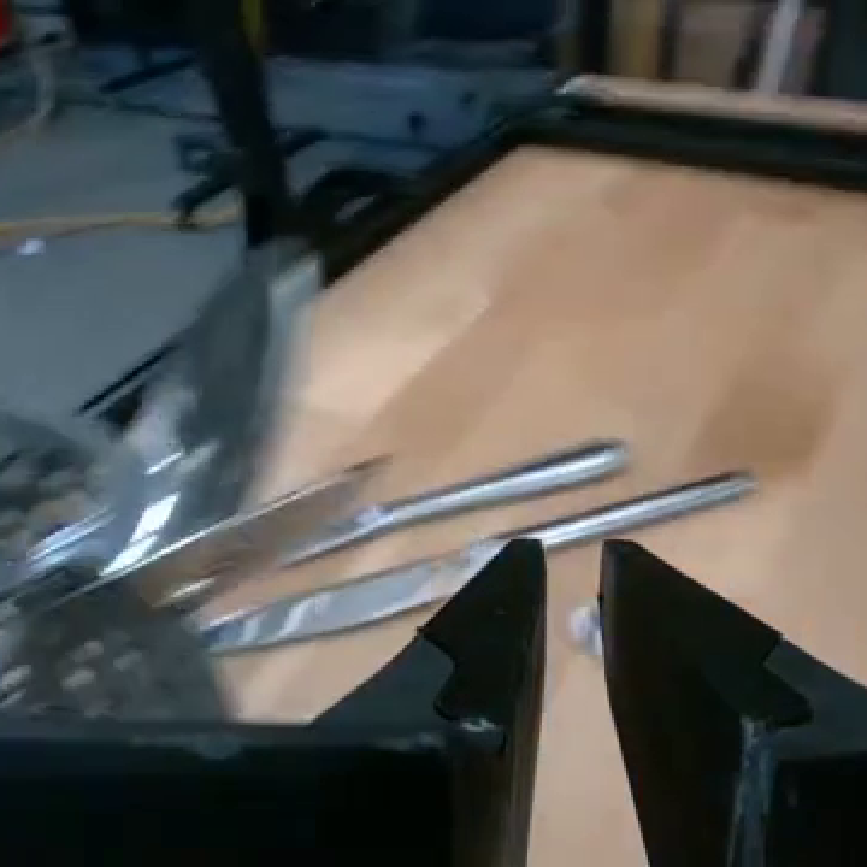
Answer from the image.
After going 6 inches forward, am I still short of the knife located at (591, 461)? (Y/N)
Y
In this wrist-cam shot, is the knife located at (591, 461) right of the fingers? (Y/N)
Y
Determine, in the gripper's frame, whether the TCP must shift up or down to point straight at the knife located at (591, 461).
down
